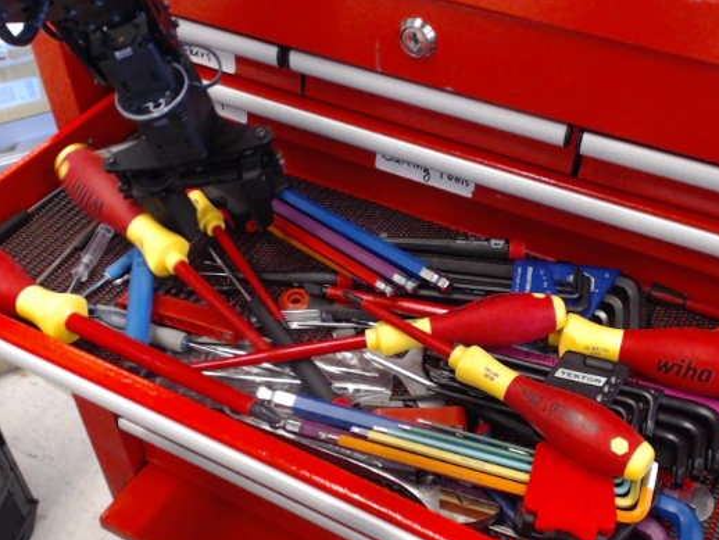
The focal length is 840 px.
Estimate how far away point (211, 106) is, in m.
0.502
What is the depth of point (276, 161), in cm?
49.6
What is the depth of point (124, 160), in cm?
49.6
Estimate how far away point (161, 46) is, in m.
0.434
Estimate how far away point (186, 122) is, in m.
0.460
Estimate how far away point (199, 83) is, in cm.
48.6
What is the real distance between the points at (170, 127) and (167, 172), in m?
0.054
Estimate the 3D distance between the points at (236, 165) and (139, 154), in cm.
5.7
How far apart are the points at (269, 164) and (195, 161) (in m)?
0.043
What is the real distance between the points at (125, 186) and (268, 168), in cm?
8.9
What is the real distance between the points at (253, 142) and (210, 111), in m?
0.039
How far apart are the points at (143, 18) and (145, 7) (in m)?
0.031
